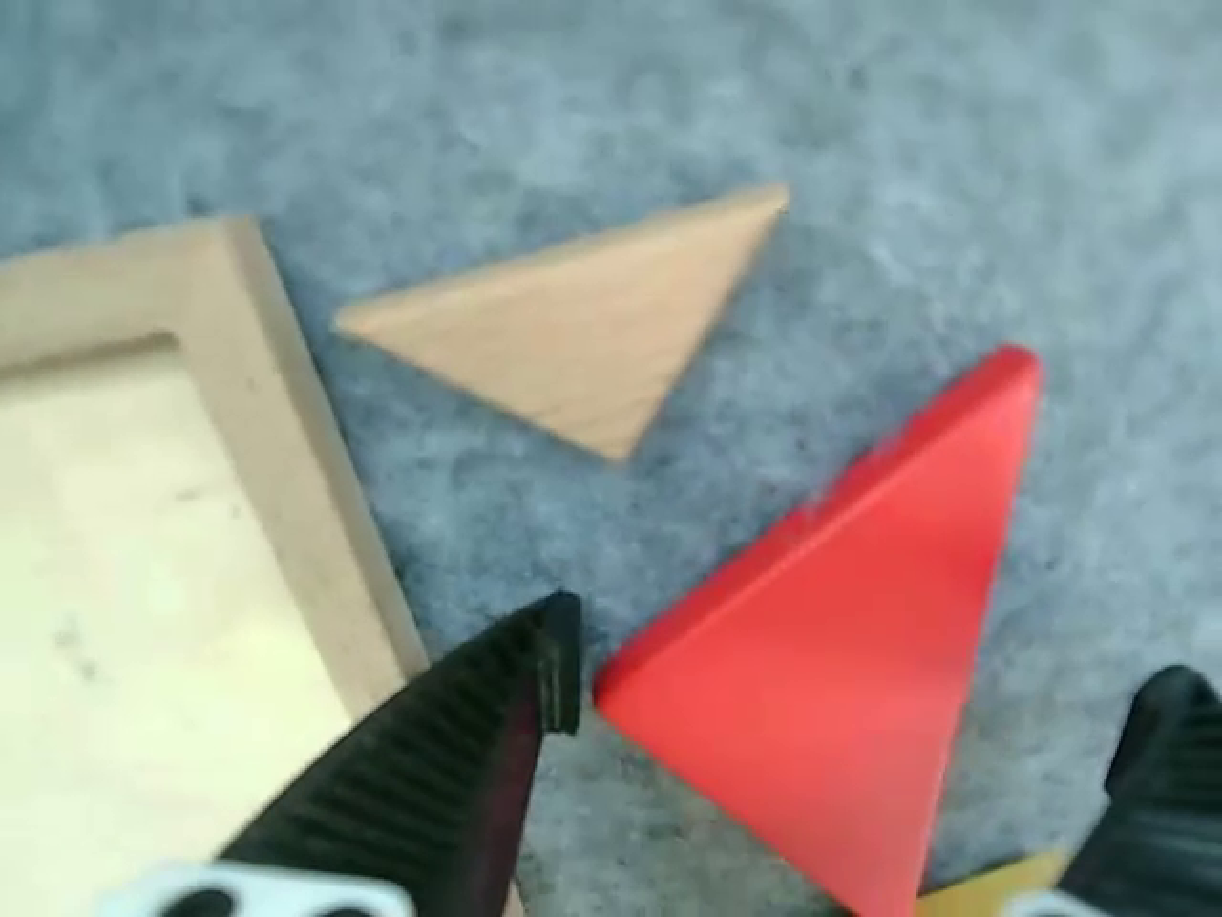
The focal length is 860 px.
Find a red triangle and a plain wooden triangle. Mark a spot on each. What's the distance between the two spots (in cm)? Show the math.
Red triangle: pixel (860, 612), depth ≈ 10.4 cm
Plain wooden triangle: pixel (575, 325), depth ≈ 8.8 cm
Offset in the image plane ≈ 4.6 cm
Depth offset = 10.4 − 8.8 = 1.6 cm
Distance = √(offset in the image plane² + depth offset²) = √(4.6² + 1.6²) = 4.9 cm
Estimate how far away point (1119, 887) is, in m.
0.075
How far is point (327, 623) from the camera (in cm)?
10.6
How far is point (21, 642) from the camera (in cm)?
11.6
